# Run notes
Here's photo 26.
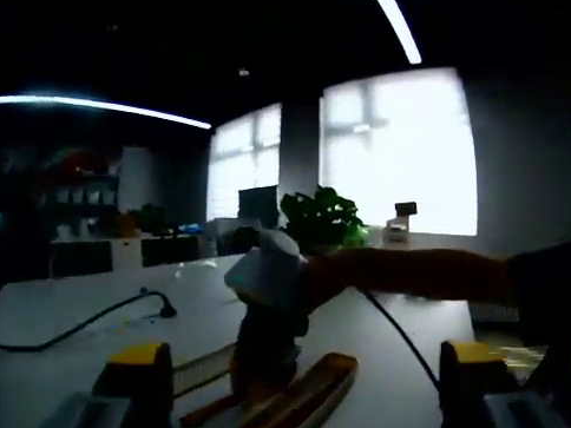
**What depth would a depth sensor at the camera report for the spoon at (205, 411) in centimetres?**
Approximately 20 centimetres

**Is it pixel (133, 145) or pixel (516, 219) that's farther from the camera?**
Pixel (133, 145)

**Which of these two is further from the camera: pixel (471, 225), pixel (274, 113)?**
Pixel (274, 113)

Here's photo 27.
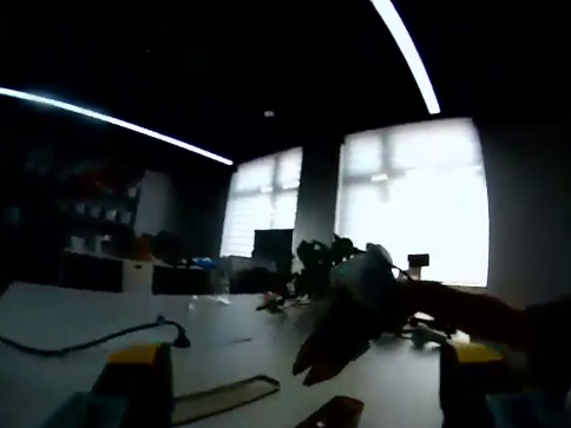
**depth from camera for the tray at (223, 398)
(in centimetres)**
Approximately 29 centimetres

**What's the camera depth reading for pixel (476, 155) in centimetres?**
Approximately 193 centimetres

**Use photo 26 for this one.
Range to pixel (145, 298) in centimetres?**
Approximately 57 centimetres

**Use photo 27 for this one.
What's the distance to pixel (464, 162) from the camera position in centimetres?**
Approximately 202 centimetres

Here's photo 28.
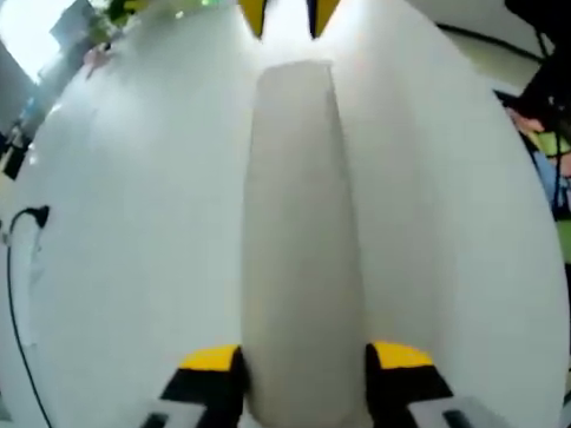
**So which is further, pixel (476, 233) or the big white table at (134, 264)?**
The big white table at (134, 264)

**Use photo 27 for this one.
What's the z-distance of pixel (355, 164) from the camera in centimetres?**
Approximately 296 centimetres

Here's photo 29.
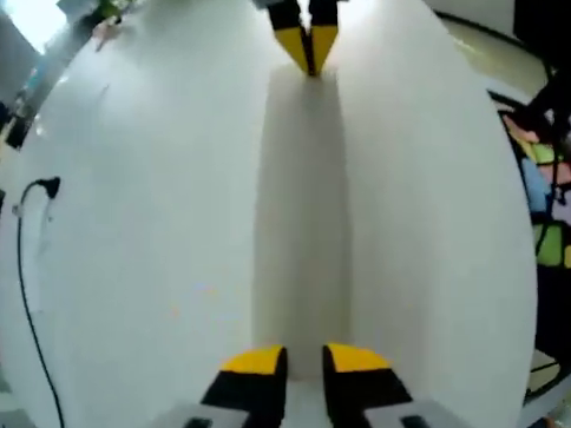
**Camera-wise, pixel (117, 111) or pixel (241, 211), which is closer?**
Pixel (241, 211)

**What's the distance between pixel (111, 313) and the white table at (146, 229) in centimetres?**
Approximately 9 centimetres

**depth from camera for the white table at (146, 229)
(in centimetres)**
Approximately 19 centimetres

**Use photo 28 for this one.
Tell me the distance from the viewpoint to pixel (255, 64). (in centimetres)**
Approximately 24 centimetres

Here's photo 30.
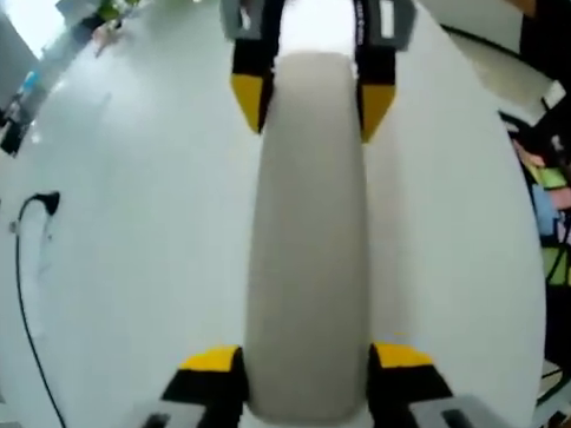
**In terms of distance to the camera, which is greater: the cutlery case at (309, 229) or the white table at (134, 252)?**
The white table

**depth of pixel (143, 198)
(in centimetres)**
Approximately 21 centimetres

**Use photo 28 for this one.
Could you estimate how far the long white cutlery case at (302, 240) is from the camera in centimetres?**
Approximately 10 centimetres

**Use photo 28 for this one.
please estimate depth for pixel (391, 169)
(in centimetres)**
Approximately 15 centimetres

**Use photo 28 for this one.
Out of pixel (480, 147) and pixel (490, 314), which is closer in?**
Pixel (490, 314)

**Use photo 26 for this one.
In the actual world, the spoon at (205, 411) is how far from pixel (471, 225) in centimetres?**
Approximately 245 centimetres

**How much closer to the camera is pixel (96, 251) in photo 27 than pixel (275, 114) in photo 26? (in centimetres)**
122 centimetres

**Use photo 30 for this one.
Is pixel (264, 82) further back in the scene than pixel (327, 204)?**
Yes

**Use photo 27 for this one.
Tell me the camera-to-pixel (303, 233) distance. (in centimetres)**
Approximately 319 centimetres

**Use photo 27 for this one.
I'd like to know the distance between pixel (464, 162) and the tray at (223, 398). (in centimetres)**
Approximately 273 centimetres

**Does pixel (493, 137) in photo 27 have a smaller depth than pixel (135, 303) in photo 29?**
No

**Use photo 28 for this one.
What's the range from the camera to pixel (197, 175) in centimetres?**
Approximately 18 centimetres

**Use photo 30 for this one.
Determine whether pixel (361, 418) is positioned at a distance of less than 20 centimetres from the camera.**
Yes

